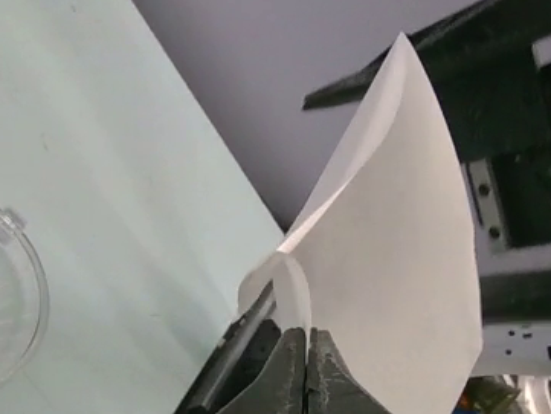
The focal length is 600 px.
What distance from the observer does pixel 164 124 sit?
734 millimetres

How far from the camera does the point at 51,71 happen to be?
62.2 centimetres

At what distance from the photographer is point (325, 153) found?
85.5 centimetres

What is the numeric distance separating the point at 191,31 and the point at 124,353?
0.467m

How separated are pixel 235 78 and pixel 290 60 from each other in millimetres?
86

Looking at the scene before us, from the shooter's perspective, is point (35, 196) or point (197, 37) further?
point (197, 37)

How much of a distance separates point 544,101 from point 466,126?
0.033 meters

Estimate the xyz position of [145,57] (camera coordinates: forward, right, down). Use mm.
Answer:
(755, -156, -179)

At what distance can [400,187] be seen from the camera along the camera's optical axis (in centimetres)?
16.2

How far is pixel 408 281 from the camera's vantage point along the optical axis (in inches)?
6.44

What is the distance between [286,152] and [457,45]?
65.3cm

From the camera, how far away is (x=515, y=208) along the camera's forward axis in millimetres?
255

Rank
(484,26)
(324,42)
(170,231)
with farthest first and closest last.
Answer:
1. (324,42)
2. (170,231)
3. (484,26)

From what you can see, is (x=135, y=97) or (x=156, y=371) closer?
(x=156, y=371)

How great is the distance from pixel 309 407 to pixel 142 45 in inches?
28.47

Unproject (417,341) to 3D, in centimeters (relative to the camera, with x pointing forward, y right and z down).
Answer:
(16.1, 4.0, 3.7)

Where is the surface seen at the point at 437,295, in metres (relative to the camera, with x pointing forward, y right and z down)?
(0.168, 0.047, 0.026)

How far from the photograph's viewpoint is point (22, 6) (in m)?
0.623

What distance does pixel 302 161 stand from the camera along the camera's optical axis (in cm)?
87.2

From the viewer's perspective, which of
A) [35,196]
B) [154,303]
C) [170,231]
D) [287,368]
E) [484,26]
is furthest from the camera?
[170,231]

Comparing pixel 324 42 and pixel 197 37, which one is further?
pixel 197 37

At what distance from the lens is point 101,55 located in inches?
27.24

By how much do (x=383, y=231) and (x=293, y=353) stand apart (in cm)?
5.1
